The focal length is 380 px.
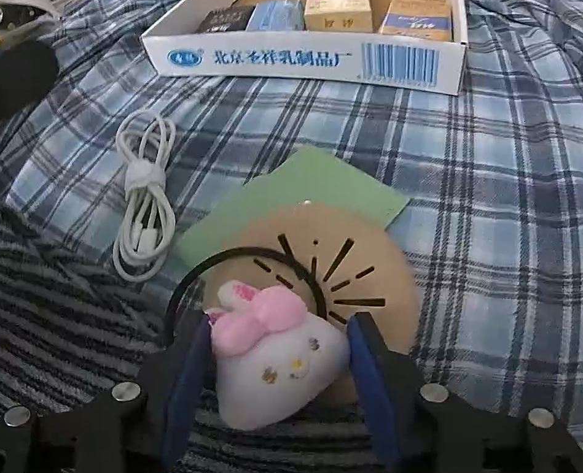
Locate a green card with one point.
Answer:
[338, 183]

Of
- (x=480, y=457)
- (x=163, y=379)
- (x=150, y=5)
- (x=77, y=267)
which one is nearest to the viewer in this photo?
(x=480, y=457)

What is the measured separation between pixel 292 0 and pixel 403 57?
0.139 meters

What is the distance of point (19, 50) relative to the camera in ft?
0.254

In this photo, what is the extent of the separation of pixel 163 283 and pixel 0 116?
114 millimetres

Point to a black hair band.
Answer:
(180, 291)

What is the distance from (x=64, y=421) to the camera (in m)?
0.064

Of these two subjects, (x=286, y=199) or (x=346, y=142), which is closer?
(x=286, y=199)

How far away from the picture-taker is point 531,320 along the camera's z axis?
0.441 ft

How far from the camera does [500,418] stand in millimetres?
67

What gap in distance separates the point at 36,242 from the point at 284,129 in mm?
165

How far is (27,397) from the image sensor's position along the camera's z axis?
120 millimetres

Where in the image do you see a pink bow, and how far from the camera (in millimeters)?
(258, 320), 111 millimeters

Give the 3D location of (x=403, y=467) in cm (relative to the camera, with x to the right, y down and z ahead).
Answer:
(2.3, 4.7, 6.3)

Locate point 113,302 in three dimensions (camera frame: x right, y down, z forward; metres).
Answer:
(-0.076, 0.029, 0.149)

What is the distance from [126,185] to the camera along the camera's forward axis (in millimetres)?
197

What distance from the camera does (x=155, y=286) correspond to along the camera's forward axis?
0.176 metres

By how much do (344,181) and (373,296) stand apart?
2.93 inches

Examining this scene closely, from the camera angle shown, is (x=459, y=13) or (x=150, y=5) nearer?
(x=459, y=13)

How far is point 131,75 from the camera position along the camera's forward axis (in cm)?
29.6
